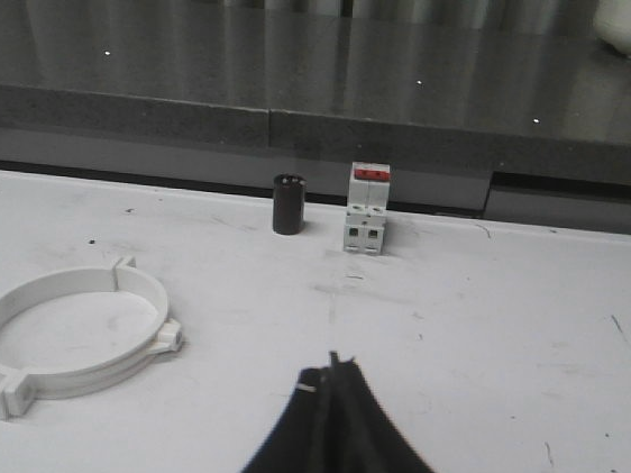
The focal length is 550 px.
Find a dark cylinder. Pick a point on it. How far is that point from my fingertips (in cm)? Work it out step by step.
Where the fingertips would meet: at (336, 408), depth: about 11.7 cm
Dark cylinder: at (289, 185), depth: about 49.9 cm
Forward = object depth - fingertip depth = 49.9 - 11.7 = 38.2 cm
Right of the fingertips: about -3.3 cm
Down from the fingertips: about -9.6 cm
Distance = sqrt(forward^2 + right^2 + down^2) = sqrt(38.2^2 + (-3.3)^2 + (-9.6)^2) = 39.5 cm
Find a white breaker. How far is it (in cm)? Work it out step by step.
Location: (364, 230)
Edges: (361, 252), (371, 165)
Span in pixels = sqrt((371 - 361)^2 + (252 - 165)^2) = 88 px
Actual span: about 7.8 cm
Depth = focal length * actual span / span in pixels = 550 * 7.8 / 88 = 48.8 cm
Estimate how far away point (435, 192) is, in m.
0.576
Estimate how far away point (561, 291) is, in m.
0.472
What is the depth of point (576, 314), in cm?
44.7
